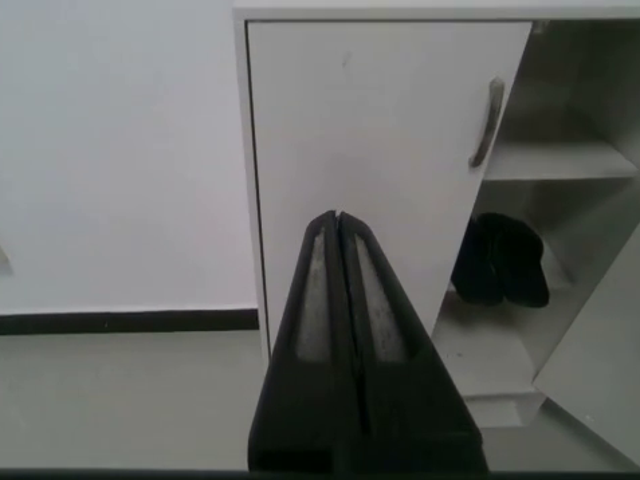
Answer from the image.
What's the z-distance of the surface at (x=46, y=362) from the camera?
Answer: 105.5 centimetres.
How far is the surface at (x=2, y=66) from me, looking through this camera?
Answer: 71.0 centimetres.
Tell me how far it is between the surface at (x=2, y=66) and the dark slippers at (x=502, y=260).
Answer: 93.8 centimetres.
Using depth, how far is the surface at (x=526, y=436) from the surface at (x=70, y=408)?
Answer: 105.6 centimetres.
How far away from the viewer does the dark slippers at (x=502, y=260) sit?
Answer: 83.1 centimetres.
